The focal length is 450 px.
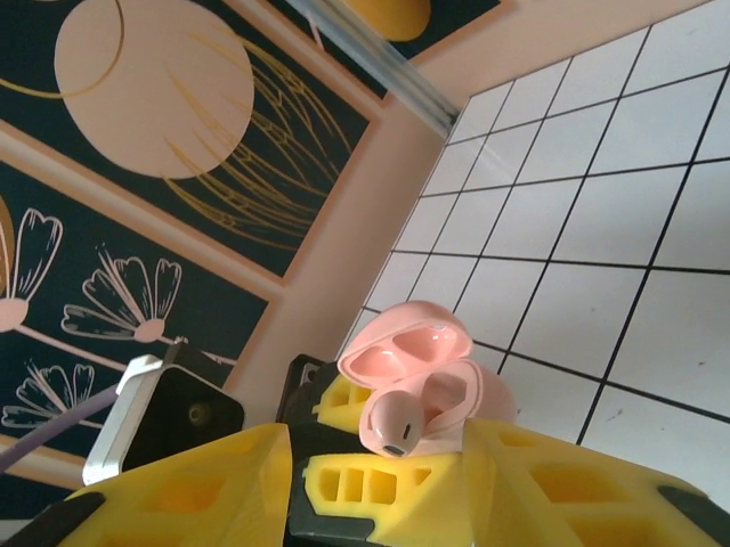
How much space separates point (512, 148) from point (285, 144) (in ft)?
1.12

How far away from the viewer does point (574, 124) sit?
0.52 metres

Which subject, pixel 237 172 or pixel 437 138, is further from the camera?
pixel 437 138

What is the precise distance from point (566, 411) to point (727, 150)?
0.800ft

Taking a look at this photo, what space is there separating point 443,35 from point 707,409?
0.59 m

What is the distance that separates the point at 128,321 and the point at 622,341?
599 mm

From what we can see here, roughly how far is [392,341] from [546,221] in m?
0.40

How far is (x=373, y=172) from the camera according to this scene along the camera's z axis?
779 millimetres

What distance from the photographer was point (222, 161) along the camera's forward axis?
2.190 feet

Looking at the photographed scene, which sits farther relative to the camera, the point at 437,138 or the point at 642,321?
the point at 437,138

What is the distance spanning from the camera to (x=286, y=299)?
726 mm

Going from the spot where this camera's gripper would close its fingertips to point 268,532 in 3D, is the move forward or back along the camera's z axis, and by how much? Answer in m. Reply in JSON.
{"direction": "back", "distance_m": 0.017}

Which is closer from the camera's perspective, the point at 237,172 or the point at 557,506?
the point at 557,506

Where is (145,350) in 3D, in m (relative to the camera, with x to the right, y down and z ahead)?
(-0.312, 0.103, 0.638)

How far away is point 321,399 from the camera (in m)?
0.17

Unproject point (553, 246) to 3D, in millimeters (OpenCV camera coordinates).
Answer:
(190, -32, 451)

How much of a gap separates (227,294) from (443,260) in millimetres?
328

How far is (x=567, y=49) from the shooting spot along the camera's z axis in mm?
580

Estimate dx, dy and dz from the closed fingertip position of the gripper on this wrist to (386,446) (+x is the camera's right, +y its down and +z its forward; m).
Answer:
(0.003, 0.008, 0.020)

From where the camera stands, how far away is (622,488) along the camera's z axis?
62 mm

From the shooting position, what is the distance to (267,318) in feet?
2.35

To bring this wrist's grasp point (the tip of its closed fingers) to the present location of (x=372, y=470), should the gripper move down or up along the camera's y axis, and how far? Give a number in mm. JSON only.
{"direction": "down", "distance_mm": 26}

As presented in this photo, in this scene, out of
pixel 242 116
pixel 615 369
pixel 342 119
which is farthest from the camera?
pixel 342 119

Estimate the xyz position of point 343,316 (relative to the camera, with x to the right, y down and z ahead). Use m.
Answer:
(-0.035, 0.065, 0.768)

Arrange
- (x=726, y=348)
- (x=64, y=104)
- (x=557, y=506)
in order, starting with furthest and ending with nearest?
(x=64, y=104)
(x=726, y=348)
(x=557, y=506)

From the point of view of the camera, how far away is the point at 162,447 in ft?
0.51

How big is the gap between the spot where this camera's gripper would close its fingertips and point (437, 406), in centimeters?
4.0
